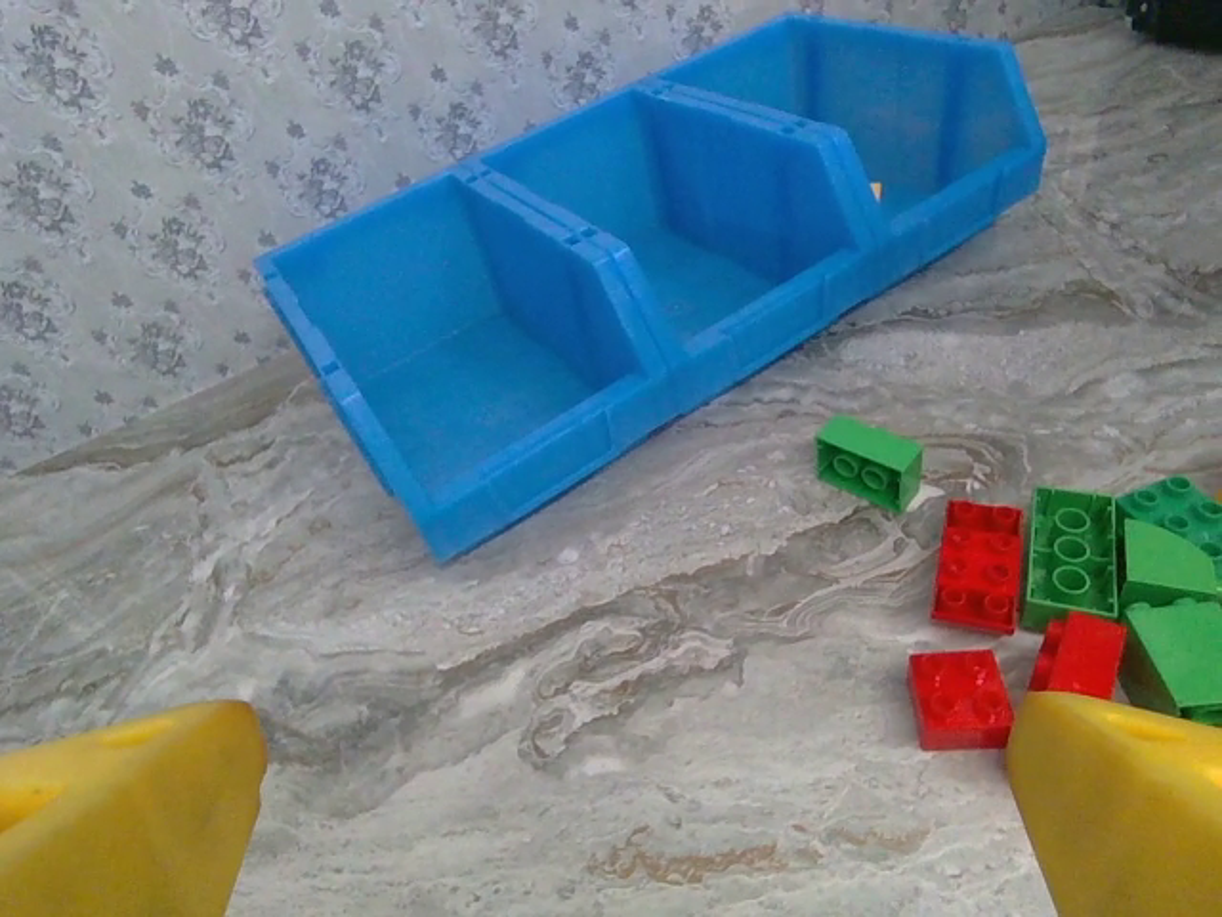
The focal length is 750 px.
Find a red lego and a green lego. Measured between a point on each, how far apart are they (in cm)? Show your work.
Red lego: at (961, 698), depth ≈ 28.0 cm
Green lego: at (871, 463), depth ≈ 36.4 cm
Offset in the image plane ≈ 8.8 cm
Depth offset = 36.4 - 28.0 = 8.4 cm
Distance = sqrt(offset in the image plane^2 + depth offset^2) = sqrt(8.8^2 + 8.4^2) = 12.2 cm
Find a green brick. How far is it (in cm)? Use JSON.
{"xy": [1173, 650], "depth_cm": 26.3}
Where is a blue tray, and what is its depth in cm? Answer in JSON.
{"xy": [527, 310], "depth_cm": 52.4}
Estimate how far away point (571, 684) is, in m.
0.34
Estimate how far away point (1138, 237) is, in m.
0.48
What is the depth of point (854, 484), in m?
0.38
